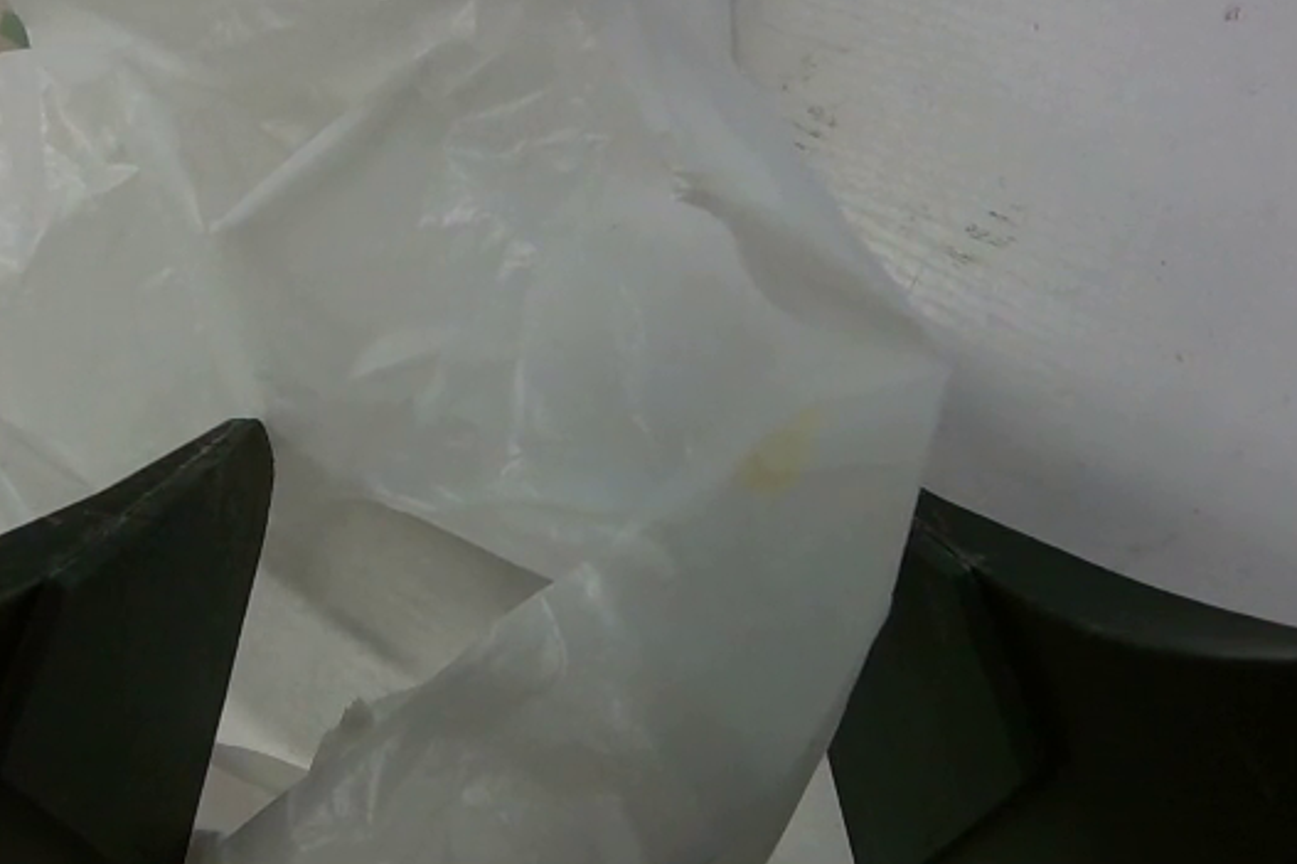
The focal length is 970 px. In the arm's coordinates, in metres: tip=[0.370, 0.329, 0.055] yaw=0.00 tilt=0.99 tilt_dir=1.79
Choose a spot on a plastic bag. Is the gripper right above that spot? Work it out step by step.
Plastic bag: at (439, 200)
Spot straight below the gripper: (580, 434)
Gap right in the picture ~ -0.031 m
Gap up in the picture ~ 0.048 m
Picture right, in the arm's axes = (cos(yaw), sin(yaw)) = (cos(0.00), sin(0.00)) = (1.000, 0.000)
Picture up, in the arm's axes = (-sin(yaw), cos(yaw)) = (0.000, 1.000)
Move = gap right * picture right + gap up * picture up = -0.031 * (1.000, 0.000) + 0.048 * (0.000, 1.000) = (-0.031, 0.048) m
New position = tip + move = (0.370, 0.329) + (-0.031, 0.048) = (0.339, 0.377) m
Length of the move = sqrt((-0.031)**2 + 0.048**2) = 0.057 m
Lined up (within 0.02 m)? 0.057 >= 0.02, so no
